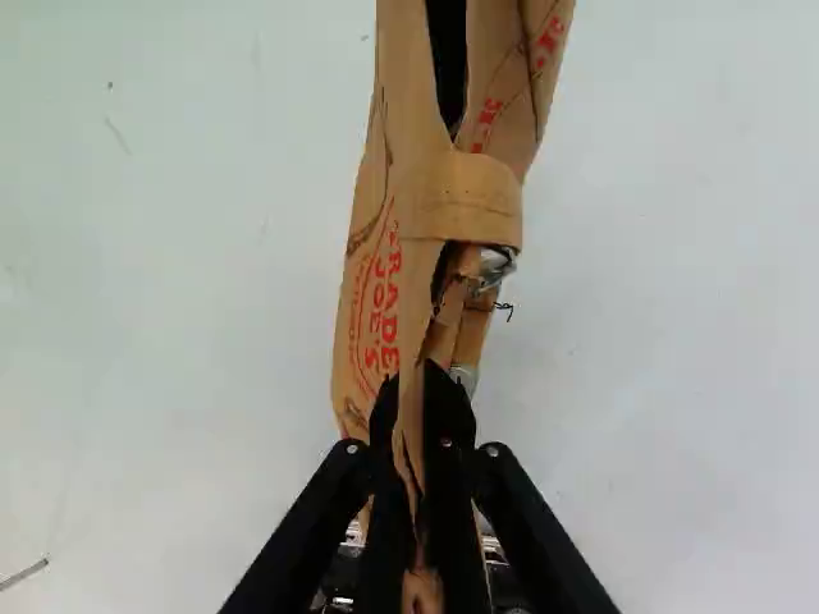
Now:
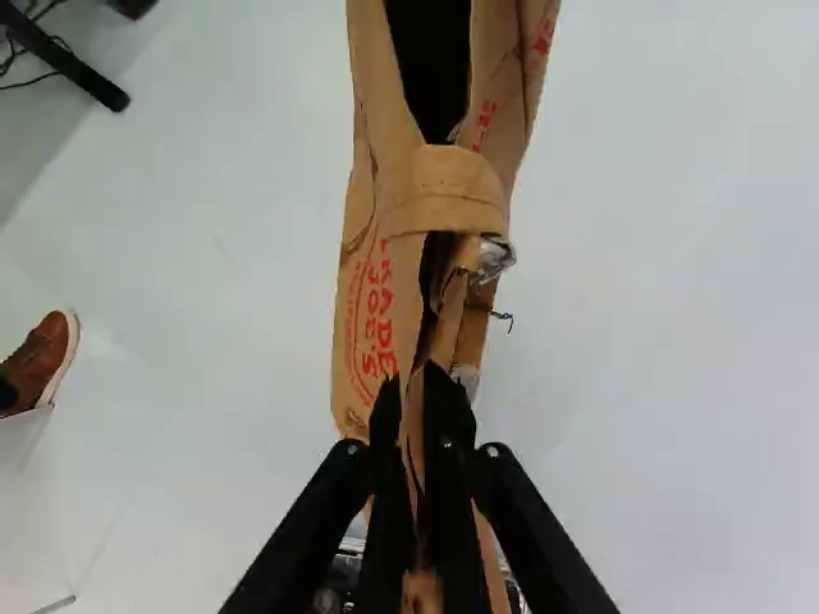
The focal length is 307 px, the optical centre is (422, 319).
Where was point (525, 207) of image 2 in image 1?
[593, 51]
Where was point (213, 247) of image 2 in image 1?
[90, 130]
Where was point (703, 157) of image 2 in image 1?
out of view
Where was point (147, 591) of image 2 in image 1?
[113, 562]
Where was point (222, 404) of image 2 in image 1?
[149, 364]
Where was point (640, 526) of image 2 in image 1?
[681, 500]
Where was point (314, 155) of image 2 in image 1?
out of view
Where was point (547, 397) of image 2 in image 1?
[591, 353]
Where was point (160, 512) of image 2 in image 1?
[105, 486]
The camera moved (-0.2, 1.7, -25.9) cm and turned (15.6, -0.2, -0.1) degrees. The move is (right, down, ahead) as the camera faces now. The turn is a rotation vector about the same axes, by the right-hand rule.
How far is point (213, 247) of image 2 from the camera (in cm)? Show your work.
Match in image 1: (90, 130)
Lens distortion: too large to triangulate
Estimated depth: about 84.6 cm
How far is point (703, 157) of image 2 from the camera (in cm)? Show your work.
Match in image 1: out of view, so can't triangulate
Estimated depth: about 87.1 cm
